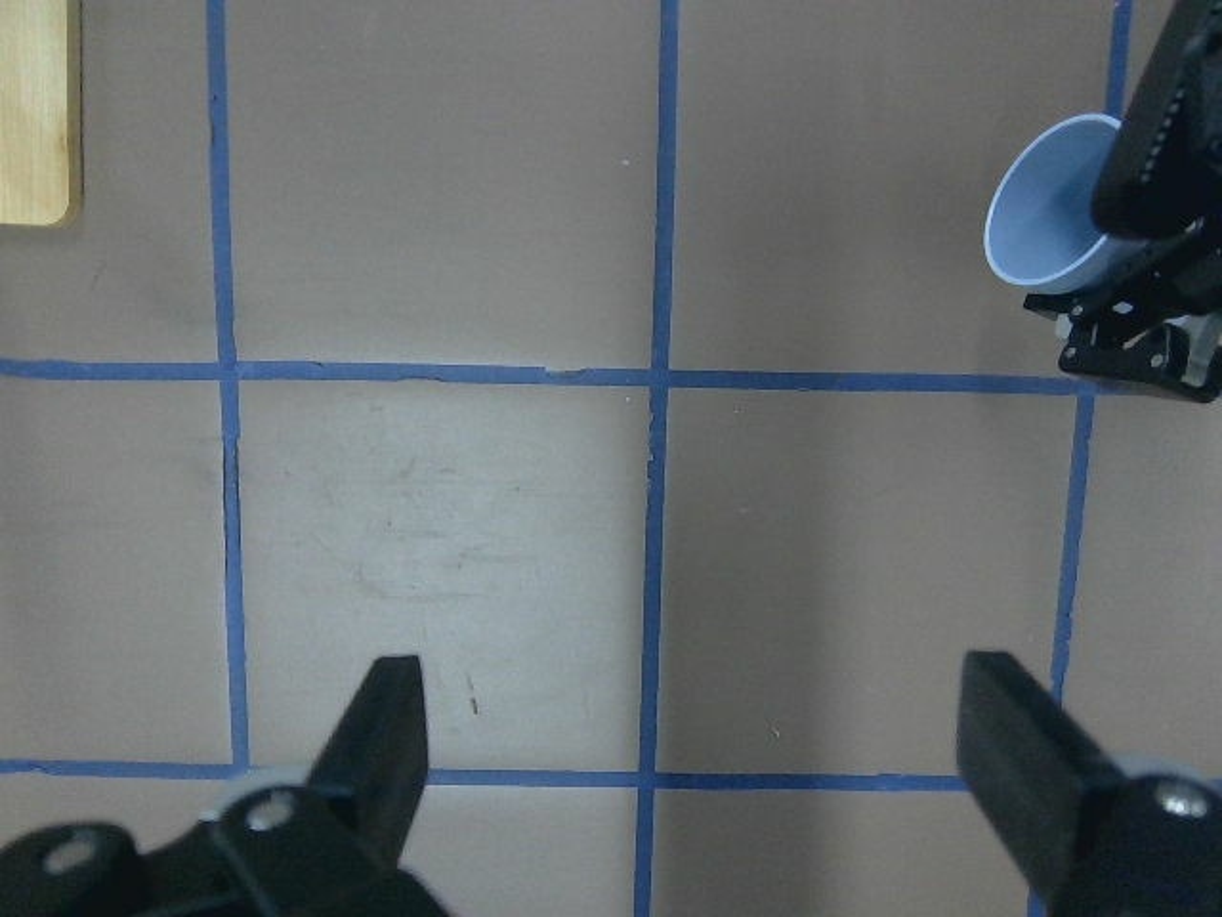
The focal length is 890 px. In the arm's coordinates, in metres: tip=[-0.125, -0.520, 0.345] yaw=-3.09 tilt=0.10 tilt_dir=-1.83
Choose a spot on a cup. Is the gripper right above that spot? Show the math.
Cup: at (1045, 247)
Spot straight below the gripper: (643, 454)
Offset right in the image ≈ 0.186 m
Offset up in the image ≈ 0.104 m
Image right, in the arm's axes = (cos(yaw), sin(yaw)) = (cos(-3.09), sin(-3.09)) = (-0.999, -0.052)
Image up, in the arm's axes = (-sin(yaw), cos(yaw)) = (0.052, -0.999)
Move = offset right * image right + offset up * image up = 0.186 * (-0.999, -0.052) + 0.104 * (0.052, -0.999) = (-0.180, -0.114) m
Goal = tip + move = (-0.125, -0.520) + (-0.180, -0.114) = (-0.305, -0.634) m
Distance to move = sqrt((-0.180)^2 + (-0.114)^2) = 0.213 m
Lined up (within 0.02 m)? 0.213 >= 0.02, so no
